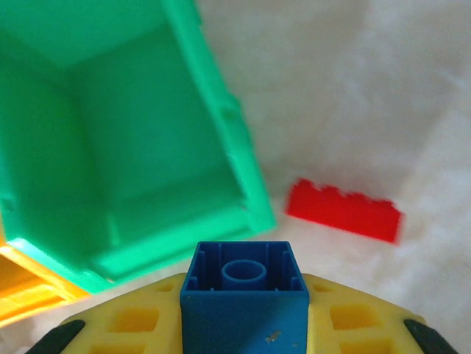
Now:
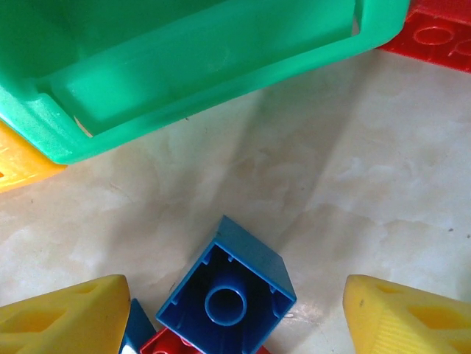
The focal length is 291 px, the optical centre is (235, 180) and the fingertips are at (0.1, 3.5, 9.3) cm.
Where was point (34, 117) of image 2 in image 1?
[82, 278]
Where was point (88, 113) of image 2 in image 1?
[110, 273]
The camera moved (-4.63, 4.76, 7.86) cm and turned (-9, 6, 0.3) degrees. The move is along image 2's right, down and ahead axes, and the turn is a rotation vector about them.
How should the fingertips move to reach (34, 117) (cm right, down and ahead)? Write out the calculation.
Match in image 1: (82, 278)
Lens distortion: small
Without the rotation = (82, 278) rotated by (9, -6, -0.3) degrees = (48, 235)
Disparity in y = 235 − 117 = 118 px
Pixels from centre = 235 − 180 = 55 px
Depth = (focal length × move down − pixels from centre × move ahead) / disparity = (291 × 4.76 − 55 × 7.86) / 118 = (1385.16 − 432.3) / 118 = 952.86 / 118 = 8.1 cm
Right of the camera = (x − centre x) × depth / focal length = (34 − 235) × 8.1 / 291 = -5.6 cm
Down from the camera = (y − centre y) × depth / focal length = (117 − 180) × 8.1 / 291 = -1.8 cm
From the fingertips = (right, down, depth) − fingertips = (-5.6, -1.8, 8.1) − (0.1, 3.5, 9.3) = (-5.7, -5.3, -1.2) cm
If I closed now, would that point be between the fingertips? no
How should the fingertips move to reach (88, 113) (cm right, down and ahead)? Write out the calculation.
Match in image 1: (110, 273)
Lens distortion: small
Without the rotation = (110, 273) rotated by (9, -6, -0.3) degrees = (78, 229)
Disparity in y = 229 − 113 = 116 px
Pixels from centre = 229 − 180 = 49 px
Depth = (focal length × move down − pixels from centre × move ahead) / disparity = (291 × 4.76 − 49 × 7.86) / 116 = (1385.16 − 385.14) / 116 = 1000.02 / 116 = 8.6 cm
Right of the camera = (x − centre x) × depth / focal length = (88 − 235) × 8.6 / 291 = -4.3 cm
Down from the camera = (y − centre y) × depth / focal length = (113 − 180) × 8.6 / 291 = -2.0 cm
From the fingertips = (right, down, depth) − fingertips = (-4.3, -2.0, 8.6) − (0.1, 3.5, 9.3) = (-4.4, -5.5, -0.7) cm
If I closed now, would that point be between the fingertips? no
